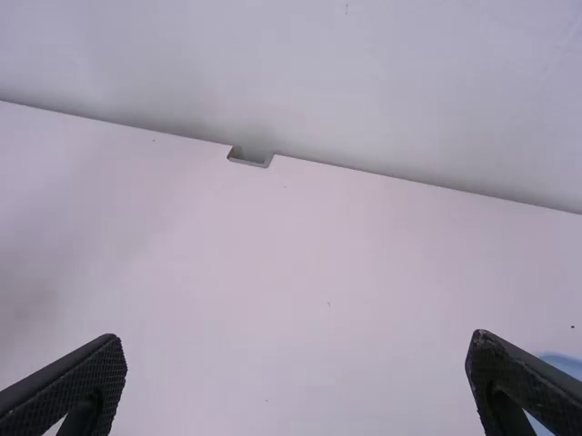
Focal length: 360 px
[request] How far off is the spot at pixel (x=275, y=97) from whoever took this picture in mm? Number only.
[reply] 475
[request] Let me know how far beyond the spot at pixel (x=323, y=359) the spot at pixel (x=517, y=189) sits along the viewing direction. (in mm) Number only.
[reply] 122
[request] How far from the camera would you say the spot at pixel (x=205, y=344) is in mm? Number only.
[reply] 358
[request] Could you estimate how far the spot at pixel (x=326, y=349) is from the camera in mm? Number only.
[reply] 355
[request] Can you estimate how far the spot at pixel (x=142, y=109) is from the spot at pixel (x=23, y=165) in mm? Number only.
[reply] 189
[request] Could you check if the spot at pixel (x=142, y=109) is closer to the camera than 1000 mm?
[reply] Yes
